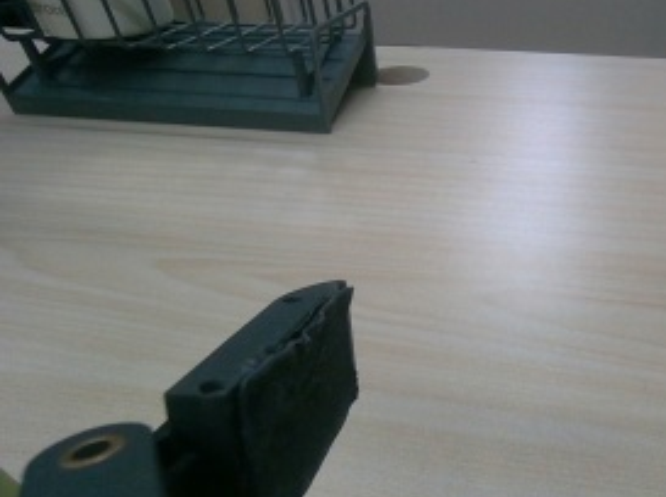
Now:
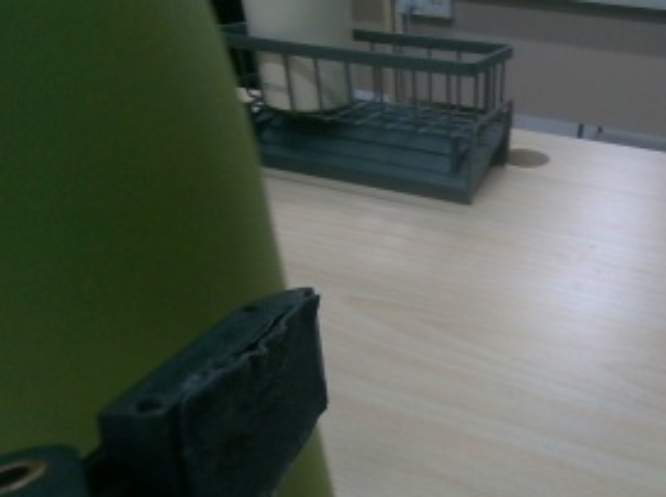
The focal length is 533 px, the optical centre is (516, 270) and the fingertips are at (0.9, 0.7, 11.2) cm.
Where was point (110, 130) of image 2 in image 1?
out of view
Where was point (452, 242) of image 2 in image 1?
[309, 179]
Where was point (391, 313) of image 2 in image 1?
[218, 272]
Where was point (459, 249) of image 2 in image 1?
[319, 186]
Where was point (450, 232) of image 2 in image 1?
[305, 168]
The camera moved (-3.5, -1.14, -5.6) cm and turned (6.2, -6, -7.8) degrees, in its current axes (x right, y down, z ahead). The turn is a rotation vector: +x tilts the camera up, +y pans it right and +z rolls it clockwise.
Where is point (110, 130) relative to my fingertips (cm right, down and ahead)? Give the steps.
Match in image 1: out of view, so can't triangulate
Depth ≈ 8.1 cm
Right of the camera = (x − centre x) × depth ÷ focal length = (110 − 516) × 8.1 ÷ 533 = -6.2 cm
Down from the camera = (y − centre y) × depth ÷ focal length = (130 − 270) × 8.1 ÷ 533 = -2.1 cm
Offset = (right, down, depth) − fingertips = (-6.2, -2.1, 8.1) − (0.9, 0.7, 11.2) = (-7.1, -2.8, -3.1) cm
Between the fingers? no
